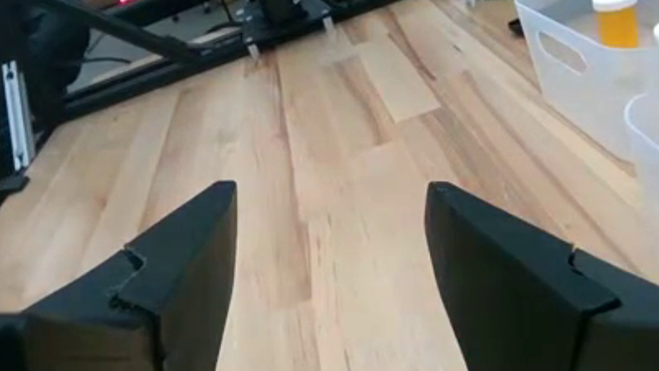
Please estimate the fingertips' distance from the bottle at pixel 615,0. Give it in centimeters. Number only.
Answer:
34
